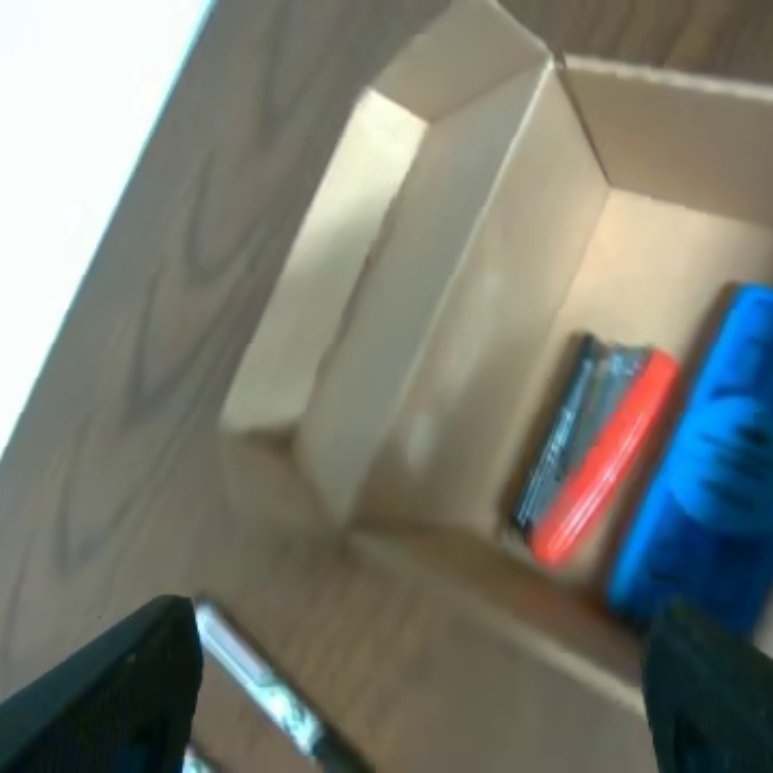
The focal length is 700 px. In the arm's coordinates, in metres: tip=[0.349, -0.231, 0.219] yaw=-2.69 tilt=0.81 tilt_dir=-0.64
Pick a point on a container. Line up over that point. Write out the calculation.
Container: pixel (432, 280)
Where the gripper would land: (634, 587)
Error right in the image ≈ -0.060 m
Error up in the image ≈ 0.116 m
Image right, in the arm's axes = (cos(yaw), sin(yaw)) = (cos(-2.69), sin(-2.69)) = (-0.900, -0.436)
Image up, in the arm's axes = (-sin(yaw), cos(yaw)) = (0.436, -0.900)
Move = error right × image right + error up × image up = -0.060 × (-0.900, -0.436) + 0.116 × (0.436, -0.900) = (0.105, -0.078) m
New position = tip + move = (0.349, -0.231) + (0.105, -0.078) = (0.454, -0.309) m
Distance to move = √(0.105² + (-0.078)²) = 0.131 m
Lined up before the move (within 0.02 m)? 0.131 ≥ 0.02, so no
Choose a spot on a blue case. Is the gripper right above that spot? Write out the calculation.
Blue case: pixel (744, 464)
Where the gripper would land: (634, 587)
Error right in the image ≈ 0.043 m
Error up in the image ≈ 0.046 m
Image right, in the arm's axes = (cos(yaw), sin(yaw)) = (cos(-2.69), sin(-2.69)) = (-0.900, -0.436)
Image up, in the arm's axes = (-sin(yaw), cos(yaw)) = (0.436, -0.900)
Move = error right × image right + error up × image up = 0.043 × (-0.900, -0.436) + 0.046 × (0.436, -0.900) = (-0.019, -0.060) m
New position = tip + move = (0.349, -0.231) + (-0.019, -0.060) = (0.330, -0.291) m
Distance to move = √((-0.019)² + (-0.060)²) = 0.063 m
Lined up (within 0.02 m)? 0.063 ≥ 0.02, so no
